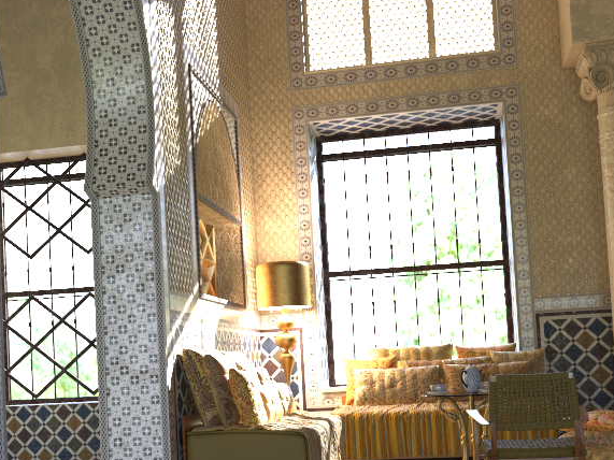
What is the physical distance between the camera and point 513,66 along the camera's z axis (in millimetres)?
13977

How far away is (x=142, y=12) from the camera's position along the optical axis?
30.3ft

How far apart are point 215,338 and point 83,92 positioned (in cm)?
558

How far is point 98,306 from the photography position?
30.1ft

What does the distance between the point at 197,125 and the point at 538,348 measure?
578cm

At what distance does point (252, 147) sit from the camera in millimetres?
14386

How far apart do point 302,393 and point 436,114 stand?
179 inches

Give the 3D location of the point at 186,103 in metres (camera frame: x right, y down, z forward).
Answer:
(-1.35, -1.40, 10.72)

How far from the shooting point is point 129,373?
9.05 metres

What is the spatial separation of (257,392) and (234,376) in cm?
41

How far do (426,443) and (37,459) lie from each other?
20.1ft

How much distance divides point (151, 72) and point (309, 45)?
18.8 feet

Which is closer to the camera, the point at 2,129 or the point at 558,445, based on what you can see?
the point at 558,445

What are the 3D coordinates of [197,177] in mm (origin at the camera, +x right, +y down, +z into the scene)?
(-1252, -589, 10889)

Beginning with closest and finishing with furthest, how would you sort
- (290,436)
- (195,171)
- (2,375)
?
(2,375) < (290,436) < (195,171)

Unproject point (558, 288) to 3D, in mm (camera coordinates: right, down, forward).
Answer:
(3494, 828, 13459)

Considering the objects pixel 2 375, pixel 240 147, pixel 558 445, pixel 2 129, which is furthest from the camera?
pixel 2 129

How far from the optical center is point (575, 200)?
1360cm

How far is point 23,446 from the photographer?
46.8ft

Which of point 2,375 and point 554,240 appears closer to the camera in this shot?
point 2,375

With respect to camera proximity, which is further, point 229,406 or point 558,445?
point 229,406

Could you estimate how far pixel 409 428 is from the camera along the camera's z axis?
12166 mm

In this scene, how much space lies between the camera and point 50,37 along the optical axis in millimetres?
15116
